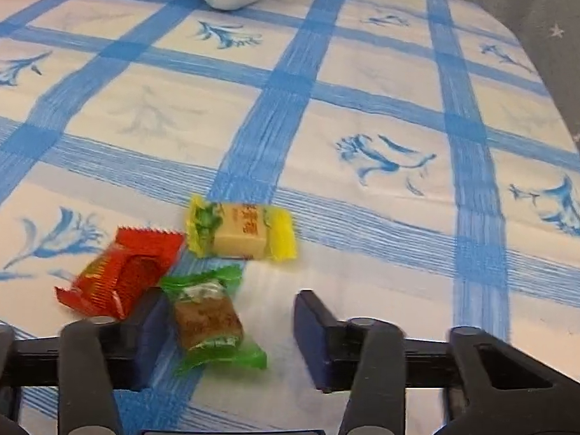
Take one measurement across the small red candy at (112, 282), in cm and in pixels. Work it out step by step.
Physical size ≈ 4.6 cm
Edges: (79, 314), (166, 230)
Size in pixels = √((166 − 79)² + (314 − 230)²) = 121 px
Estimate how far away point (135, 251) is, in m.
0.171
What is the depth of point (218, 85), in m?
0.291
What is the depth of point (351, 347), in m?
0.093
